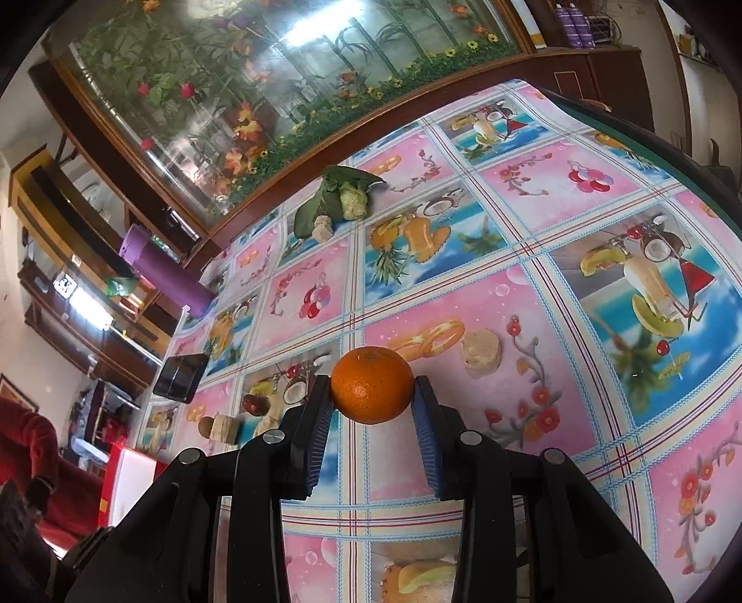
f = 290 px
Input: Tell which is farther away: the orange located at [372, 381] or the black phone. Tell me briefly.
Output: Looks like the black phone.
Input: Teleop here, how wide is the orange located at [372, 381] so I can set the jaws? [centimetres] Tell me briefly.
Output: It's about 3.4 centimetres across.
